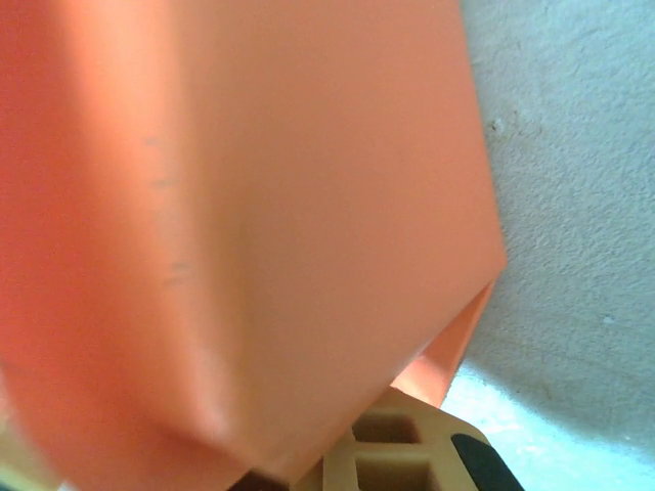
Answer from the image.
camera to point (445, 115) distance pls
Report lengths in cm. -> Roughly 7.0 centimetres
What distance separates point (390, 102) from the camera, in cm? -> Roughly 6.1 centimetres
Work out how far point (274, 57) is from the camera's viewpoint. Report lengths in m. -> Roughly 0.048 metres
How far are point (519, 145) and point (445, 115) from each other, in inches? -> Roughly 0.8 inches
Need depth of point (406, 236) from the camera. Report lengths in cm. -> Roughly 6.3 centimetres
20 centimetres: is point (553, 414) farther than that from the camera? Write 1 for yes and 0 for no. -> 0
